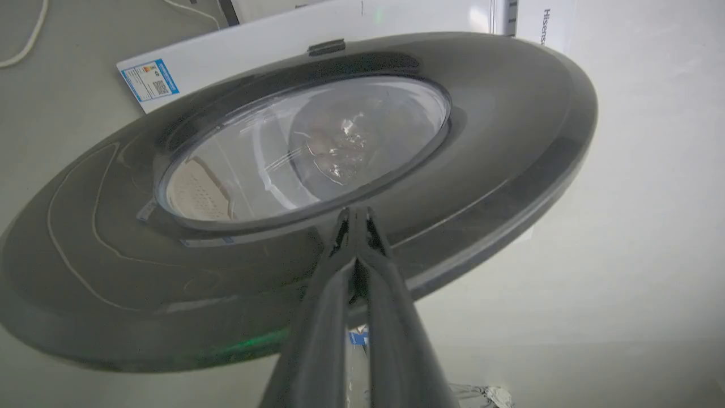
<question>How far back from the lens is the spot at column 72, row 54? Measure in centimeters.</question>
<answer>~46.3 cm</answer>
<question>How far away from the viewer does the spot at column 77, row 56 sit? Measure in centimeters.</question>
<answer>~47.1 cm</answer>
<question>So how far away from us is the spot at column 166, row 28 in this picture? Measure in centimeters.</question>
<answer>~64.8 cm</answer>
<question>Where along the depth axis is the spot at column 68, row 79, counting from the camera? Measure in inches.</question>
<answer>~18.0 in</answer>
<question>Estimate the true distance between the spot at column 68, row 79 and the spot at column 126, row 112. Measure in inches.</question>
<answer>~4.3 in</answer>
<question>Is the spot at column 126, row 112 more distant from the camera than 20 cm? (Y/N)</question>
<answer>Y</answer>
